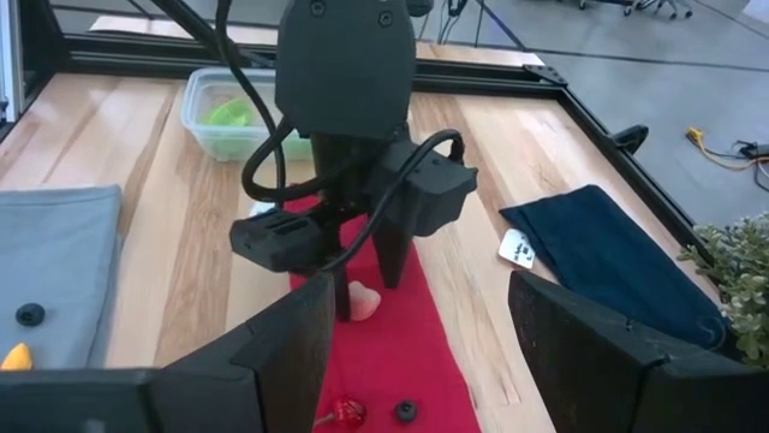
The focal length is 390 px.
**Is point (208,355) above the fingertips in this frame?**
no

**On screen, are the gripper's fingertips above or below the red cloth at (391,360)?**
above

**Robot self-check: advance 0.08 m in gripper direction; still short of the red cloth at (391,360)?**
yes

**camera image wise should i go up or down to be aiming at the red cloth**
down

